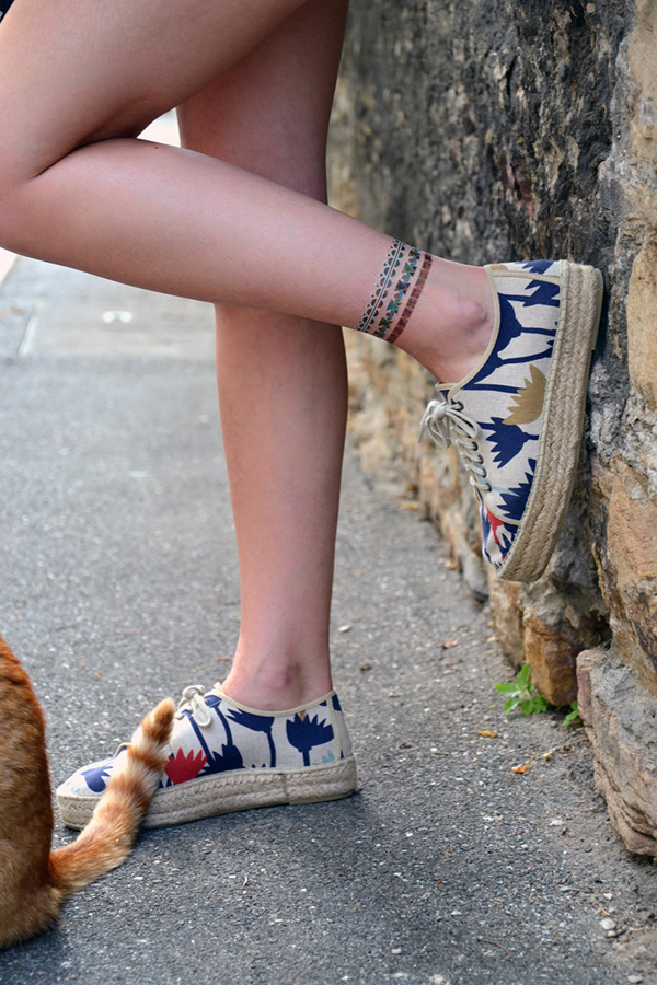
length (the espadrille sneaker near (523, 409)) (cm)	24.7
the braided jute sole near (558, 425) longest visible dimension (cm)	24.8
